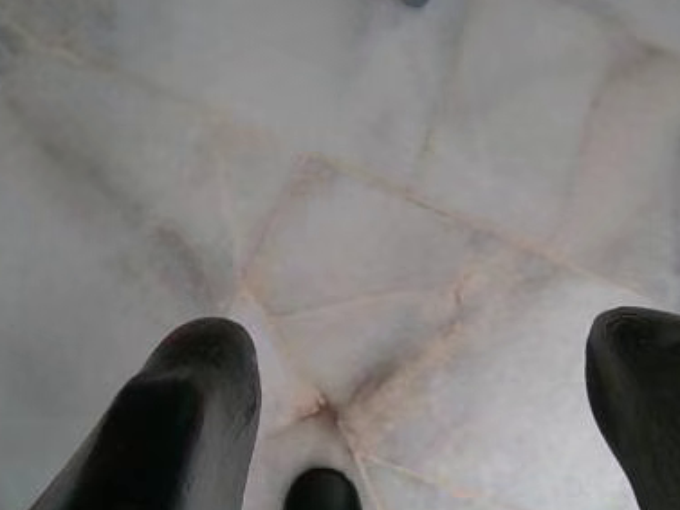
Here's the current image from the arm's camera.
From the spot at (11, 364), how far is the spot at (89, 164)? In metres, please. ~0.208 metres
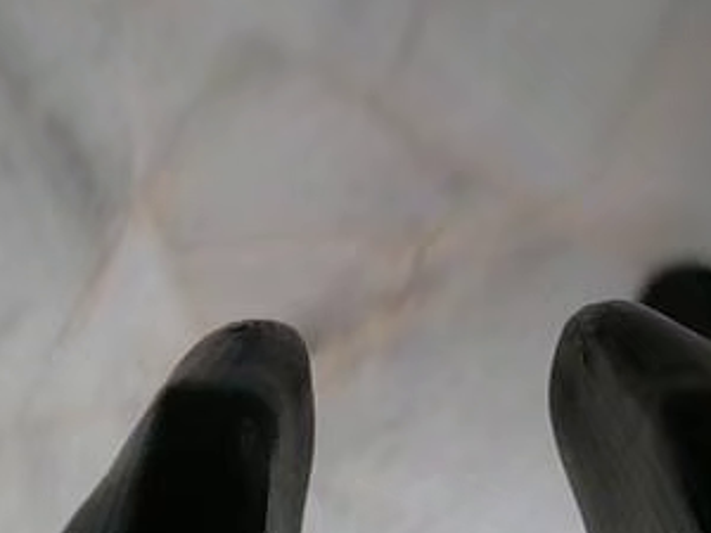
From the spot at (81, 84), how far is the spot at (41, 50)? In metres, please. ~0.043 metres
